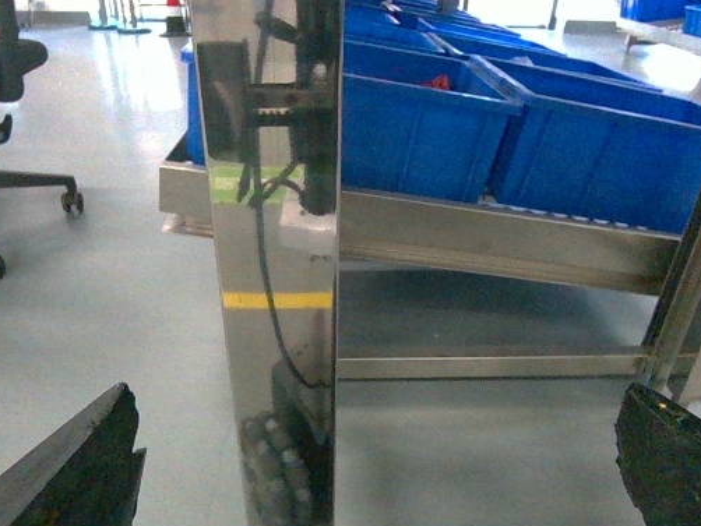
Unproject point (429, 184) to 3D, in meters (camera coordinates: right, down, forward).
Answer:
(0.119, -0.120, 0.869)

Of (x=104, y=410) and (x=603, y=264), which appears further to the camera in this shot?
(x=603, y=264)

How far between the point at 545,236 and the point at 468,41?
2.527 feet

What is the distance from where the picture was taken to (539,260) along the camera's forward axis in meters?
0.904

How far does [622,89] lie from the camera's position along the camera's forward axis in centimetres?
114.7

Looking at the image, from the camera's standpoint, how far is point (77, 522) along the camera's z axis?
74mm

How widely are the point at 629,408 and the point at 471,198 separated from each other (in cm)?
81.2

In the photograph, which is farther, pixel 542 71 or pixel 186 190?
pixel 542 71

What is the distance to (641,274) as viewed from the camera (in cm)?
92.6

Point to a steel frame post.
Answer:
[278, 282]

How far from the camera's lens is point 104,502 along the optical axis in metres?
0.081

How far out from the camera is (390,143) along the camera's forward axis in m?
0.828

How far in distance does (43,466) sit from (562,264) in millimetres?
919

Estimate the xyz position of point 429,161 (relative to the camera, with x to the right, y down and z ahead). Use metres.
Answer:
(0.116, -0.152, 0.848)

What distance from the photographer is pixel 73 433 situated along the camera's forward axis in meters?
0.079

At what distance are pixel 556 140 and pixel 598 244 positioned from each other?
18.2 cm

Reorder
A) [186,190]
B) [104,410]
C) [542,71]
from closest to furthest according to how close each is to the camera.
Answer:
[104,410]
[186,190]
[542,71]

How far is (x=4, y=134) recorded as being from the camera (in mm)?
1315
